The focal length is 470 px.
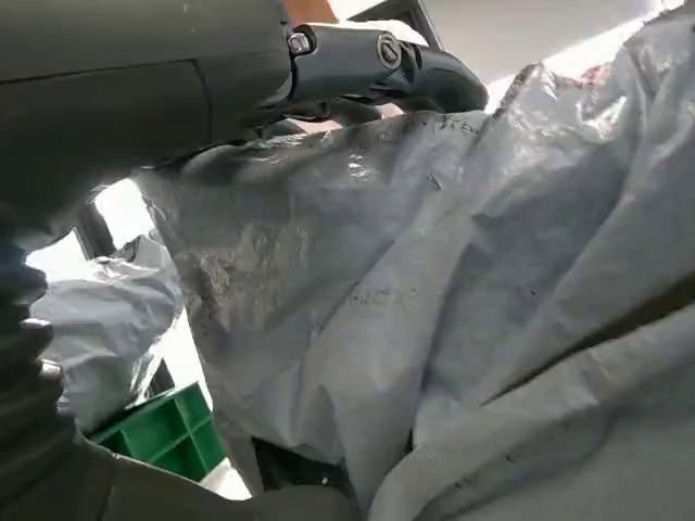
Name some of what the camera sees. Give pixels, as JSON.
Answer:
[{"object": "crumpled parcel", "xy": [514, 305]}]

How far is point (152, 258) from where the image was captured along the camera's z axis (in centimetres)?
25.2

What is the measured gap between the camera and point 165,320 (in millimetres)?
253

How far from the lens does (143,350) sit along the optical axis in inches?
9.64

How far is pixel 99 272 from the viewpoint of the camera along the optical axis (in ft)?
0.808

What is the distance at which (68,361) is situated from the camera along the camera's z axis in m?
0.210

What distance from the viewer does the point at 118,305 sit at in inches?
9.20

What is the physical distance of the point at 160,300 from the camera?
247 millimetres
